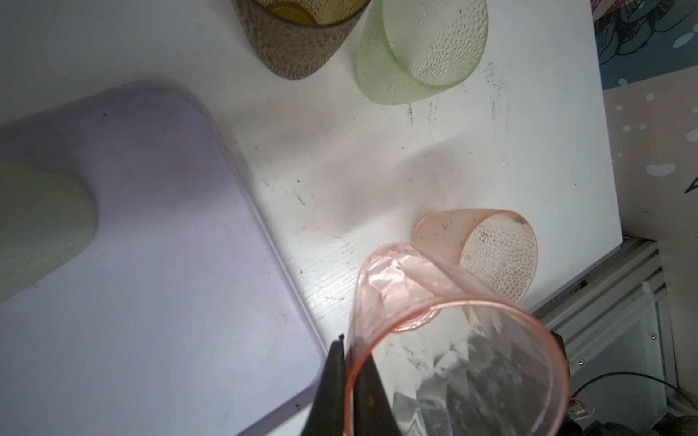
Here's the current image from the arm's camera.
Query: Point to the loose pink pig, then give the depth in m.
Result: I don't see the loose pink pig anywhere in the frame.
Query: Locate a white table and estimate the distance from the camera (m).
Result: (340, 151), 0.21 meters
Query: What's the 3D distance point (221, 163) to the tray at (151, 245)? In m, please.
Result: about 0.07 meters
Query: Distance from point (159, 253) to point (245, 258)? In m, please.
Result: about 0.06 meters
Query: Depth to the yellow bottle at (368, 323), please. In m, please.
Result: I don't see a yellow bottle.
